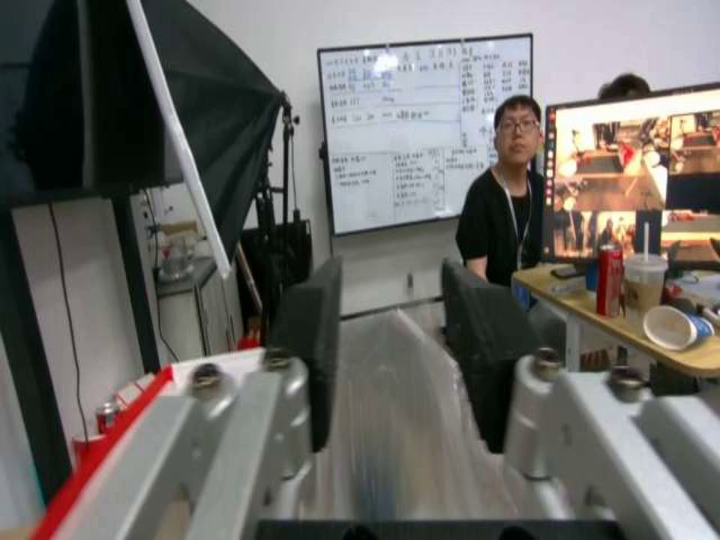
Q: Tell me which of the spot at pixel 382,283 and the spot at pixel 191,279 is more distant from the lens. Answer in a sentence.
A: Of the two, the spot at pixel 382,283 and the spot at pixel 191,279, the farther is the spot at pixel 382,283.
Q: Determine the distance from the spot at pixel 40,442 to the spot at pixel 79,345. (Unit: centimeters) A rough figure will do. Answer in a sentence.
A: The vector from the spot at pixel 40,442 to the spot at pixel 79,345 has a length of 28 centimeters.
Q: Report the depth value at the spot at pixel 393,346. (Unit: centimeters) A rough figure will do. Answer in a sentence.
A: Relative to the camera, the spot at pixel 393,346 sits at a depth of 36 centimeters.
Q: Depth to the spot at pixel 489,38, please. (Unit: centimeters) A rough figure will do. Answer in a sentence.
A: In camera coordinates, the spot at pixel 489,38 has a depth of 252 centimeters.
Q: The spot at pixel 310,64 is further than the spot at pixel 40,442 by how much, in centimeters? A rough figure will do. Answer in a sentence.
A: The difference in camera distance, the spot at pixel 310,64 minus the spot at pixel 40,442, is 168 centimeters.
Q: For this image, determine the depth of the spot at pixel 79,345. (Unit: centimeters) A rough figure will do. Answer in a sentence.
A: The scene depth at the spot at pixel 79,345 is 97 centimeters.
